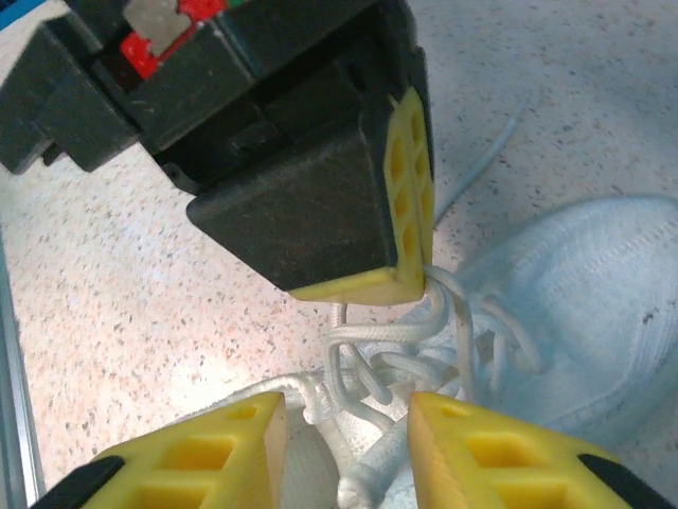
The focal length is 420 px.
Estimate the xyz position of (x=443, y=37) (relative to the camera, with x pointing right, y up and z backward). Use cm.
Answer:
(6.9, 14.7, -27.5)

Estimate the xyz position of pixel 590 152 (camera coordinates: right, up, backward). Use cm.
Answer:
(13.3, 5.7, -21.9)

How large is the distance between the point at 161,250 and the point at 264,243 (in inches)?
7.51

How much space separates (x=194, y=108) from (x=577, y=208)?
0.169 metres

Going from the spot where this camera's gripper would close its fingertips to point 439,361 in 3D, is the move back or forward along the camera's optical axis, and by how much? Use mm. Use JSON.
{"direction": "forward", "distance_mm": 55}

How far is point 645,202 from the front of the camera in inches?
6.71

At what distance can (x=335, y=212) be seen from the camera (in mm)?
92

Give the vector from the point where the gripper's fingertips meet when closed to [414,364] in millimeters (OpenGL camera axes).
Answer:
(24, -2, -52)

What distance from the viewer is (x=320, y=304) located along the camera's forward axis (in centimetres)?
22.8

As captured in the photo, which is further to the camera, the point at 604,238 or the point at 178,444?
the point at 604,238

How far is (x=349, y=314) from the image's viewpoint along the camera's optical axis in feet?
0.724

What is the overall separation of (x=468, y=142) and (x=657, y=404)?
156mm

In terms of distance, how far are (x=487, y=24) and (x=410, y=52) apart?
0.700 feet

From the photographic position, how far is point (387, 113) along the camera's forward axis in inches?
3.46

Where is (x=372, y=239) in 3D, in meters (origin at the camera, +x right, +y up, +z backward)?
(0.007, 0.004, -0.094)

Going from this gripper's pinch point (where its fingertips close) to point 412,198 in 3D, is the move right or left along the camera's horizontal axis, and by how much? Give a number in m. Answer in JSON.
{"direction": "right", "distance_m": 0.018}

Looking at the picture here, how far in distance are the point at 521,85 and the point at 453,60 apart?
0.153 ft

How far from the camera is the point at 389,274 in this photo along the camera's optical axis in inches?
3.93

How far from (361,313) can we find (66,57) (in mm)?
175

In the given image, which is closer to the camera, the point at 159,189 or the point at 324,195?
the point at 324,195

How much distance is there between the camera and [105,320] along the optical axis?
261 millimetres

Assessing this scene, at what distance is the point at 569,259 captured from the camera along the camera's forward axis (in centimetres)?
17.5

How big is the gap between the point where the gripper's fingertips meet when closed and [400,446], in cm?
5.0

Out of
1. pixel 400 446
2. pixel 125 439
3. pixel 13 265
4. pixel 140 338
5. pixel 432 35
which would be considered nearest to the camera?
pixel 400 446

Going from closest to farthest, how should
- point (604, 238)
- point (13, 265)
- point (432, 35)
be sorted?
point (604, 238) < point (432, 35) < point (13, 265)

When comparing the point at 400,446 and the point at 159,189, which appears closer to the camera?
the point at 400,446

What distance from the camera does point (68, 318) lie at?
0.269 metres
